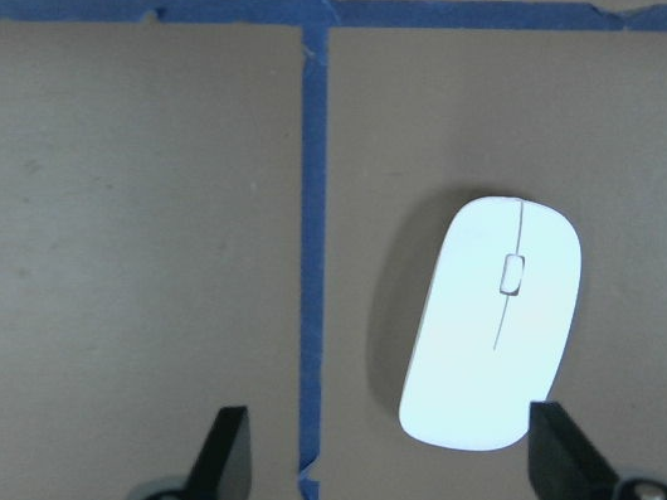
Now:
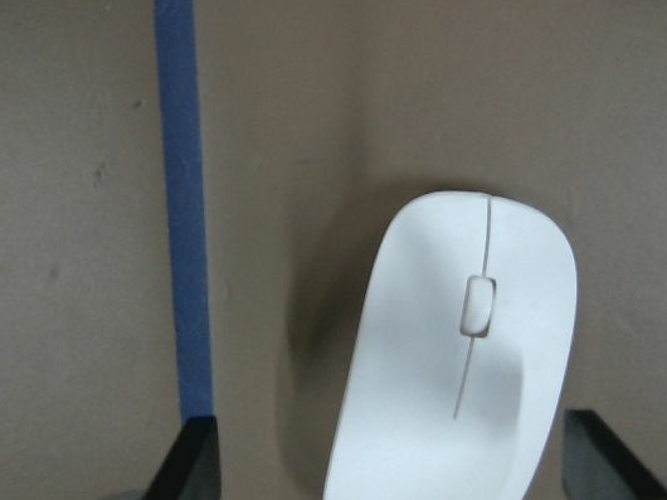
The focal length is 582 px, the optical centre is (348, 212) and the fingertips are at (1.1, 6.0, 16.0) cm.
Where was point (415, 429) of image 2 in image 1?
[467, 360]
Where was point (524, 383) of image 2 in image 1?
[540, 331]
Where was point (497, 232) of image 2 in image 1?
[526, 225]
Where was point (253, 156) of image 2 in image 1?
[361, 170]
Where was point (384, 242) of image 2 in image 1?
[450, 229]
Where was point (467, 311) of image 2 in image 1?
[504, 278]
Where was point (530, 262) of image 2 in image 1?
[549, 246]
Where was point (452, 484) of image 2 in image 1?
[491, 404]
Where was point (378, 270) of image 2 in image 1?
[446, 248]
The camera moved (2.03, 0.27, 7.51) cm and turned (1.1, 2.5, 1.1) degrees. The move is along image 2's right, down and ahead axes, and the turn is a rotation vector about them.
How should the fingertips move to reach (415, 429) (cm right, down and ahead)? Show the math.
Same point in image 1: (467, 360)
Lens distortion: small
Without the rotation = (467, 360) rotated by (-1.1, -2.5, -1.1) degrees = (444, 369)
Shift in y = 369 − 429 = -60 px
Pixels from centre = 369 − 212 = 157 px
Depth = (focal length × move down − pixels from centre × move ahead) ÷ shift = (582 × 0.27 − 157 × 7.51) ÷ (-60) = (157.14 − 1179.07) ÷ (-60) = -1021.93 ÷ (-60) = 17.0 cm
Right of the camera = (x − centre x) × depth ÷ focal length = (415 − 348) × 17.0 ÷ 582 = 2.0 cm
Down from the camera = (y − centre y) × depth ÷ focal length = (429 − 212) × 17.0 ÷ 582 = 6.3 cm
Offset = (right, down, depth) − fingertips = (2.0, 6.3, 17.0) − (1.1, 6.0, 16.0) = (0.9, 0.3, 1.0) cm
Would the fingertips close on that exact spot? maybe
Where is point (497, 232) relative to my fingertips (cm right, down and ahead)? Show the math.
Same point in image 1: (526, 225)
Lens distortion: small
Without the rotation = (526, 225) rotated by (-1.1, -2.5, -1.1) degrees = (499, 233)
Shift in x = 499 − 497 = 2 px, too small to triangulate
Estimated depth ≈ 15.1 cm
Right of the camera = (x − centre x) × depth ÷ focal length = (497 − 348) × 15.1 ÷ 582 = 3.9 cm
Down from the camera = (y − centre y) × depth ÷ focal length = (232 − 212) × 15.1 ÷ 582 = 0.5 cm
Offset = (right, down, depth) − fingertips = (3.9, 0.5, 15.1) − (1.1, 6.0, 16.0) = (2.8, -5.5, -0.9) cm
Would the fingertips close on that exact spot? no
